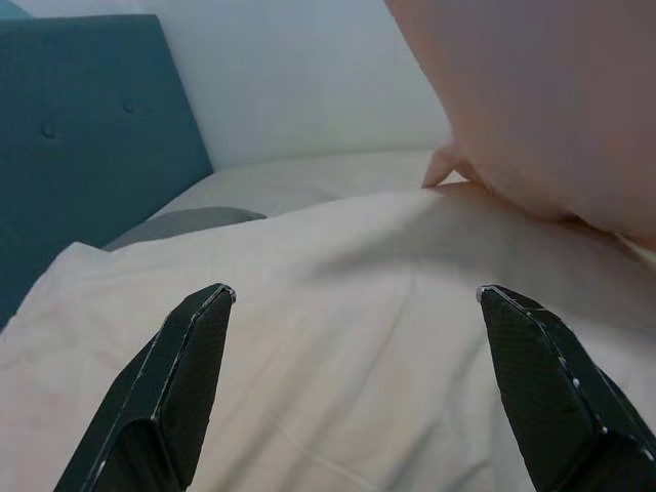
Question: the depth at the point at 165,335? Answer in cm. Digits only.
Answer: 8

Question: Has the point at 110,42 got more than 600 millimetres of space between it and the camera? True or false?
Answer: True

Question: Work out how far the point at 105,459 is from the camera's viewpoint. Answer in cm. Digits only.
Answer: 6

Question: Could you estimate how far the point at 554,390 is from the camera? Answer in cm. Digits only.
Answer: 8

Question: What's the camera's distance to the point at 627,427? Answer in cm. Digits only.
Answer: 7

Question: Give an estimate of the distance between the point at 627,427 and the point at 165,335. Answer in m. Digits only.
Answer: 0.08

